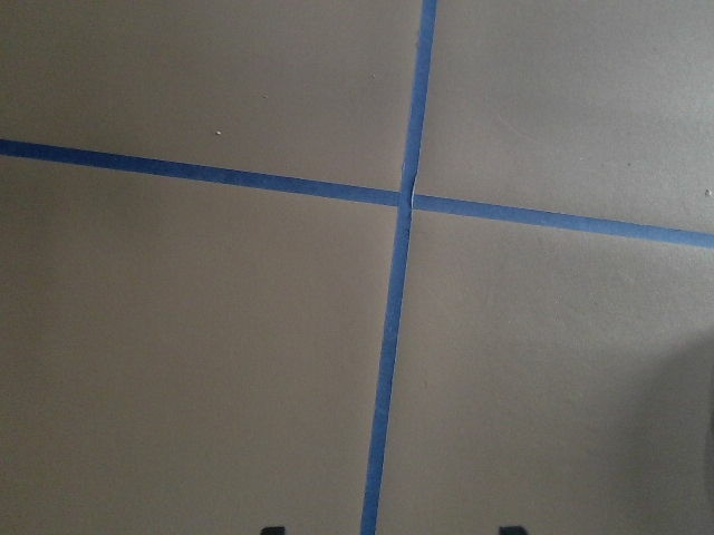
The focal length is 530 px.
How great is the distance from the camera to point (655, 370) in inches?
14.15

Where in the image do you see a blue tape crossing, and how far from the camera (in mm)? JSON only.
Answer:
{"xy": [406, 200], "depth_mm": 351}

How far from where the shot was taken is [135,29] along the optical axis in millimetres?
343

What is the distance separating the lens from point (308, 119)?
1.144ft

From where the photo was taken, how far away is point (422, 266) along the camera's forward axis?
35.1 cm

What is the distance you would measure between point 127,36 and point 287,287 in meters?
0.20

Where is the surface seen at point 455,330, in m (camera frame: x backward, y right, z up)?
(-0.352, 0.066, -0.036)

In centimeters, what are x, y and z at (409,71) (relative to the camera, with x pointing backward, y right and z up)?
(-35.3, 3.6, 13.8)

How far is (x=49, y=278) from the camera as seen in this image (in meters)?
0.34

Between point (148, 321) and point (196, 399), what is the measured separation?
0.195ft

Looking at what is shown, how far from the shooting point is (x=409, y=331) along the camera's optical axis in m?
0.35

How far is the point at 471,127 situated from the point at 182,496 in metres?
0.31

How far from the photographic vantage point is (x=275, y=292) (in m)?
0.34

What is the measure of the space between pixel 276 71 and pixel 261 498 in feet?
0.92

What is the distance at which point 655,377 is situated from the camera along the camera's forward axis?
1.179 ft
